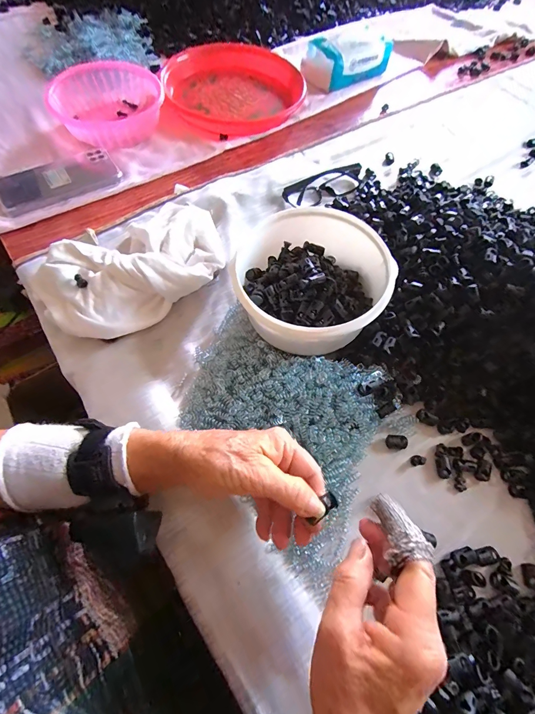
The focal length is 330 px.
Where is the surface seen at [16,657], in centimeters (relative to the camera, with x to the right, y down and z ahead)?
(-15.6, 18.7, 20.5)

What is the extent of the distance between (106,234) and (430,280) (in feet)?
1.437

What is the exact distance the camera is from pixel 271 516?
0.919 feet

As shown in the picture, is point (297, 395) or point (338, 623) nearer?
point (338, 623)

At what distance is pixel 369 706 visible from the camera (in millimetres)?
170

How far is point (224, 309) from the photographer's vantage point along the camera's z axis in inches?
16.31

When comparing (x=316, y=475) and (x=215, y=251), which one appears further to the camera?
(x=215, y=251)

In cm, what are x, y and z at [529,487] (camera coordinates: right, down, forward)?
(26.2, 13.0, 33.0)

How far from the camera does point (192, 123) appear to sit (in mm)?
592

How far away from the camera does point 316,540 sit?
304 mm

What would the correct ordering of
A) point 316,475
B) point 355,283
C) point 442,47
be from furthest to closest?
1. point 442,47
2. point 355,283
3. point 316,475

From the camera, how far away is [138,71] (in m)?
0.683

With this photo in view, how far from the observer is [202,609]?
276 mm

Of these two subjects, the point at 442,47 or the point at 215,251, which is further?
the point at 442,47

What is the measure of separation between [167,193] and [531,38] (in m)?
0.994

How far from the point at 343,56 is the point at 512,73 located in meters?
0.419

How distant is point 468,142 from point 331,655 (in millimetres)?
770

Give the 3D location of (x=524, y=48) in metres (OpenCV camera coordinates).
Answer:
(0.611, -0.732, 0.784)

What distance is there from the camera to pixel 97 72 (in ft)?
2.191

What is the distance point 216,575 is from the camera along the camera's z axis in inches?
11.23

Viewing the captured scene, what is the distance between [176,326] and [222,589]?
0.896 feet

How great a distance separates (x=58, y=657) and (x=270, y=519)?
170mm

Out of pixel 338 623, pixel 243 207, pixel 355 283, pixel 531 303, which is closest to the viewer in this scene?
pixel 338 623
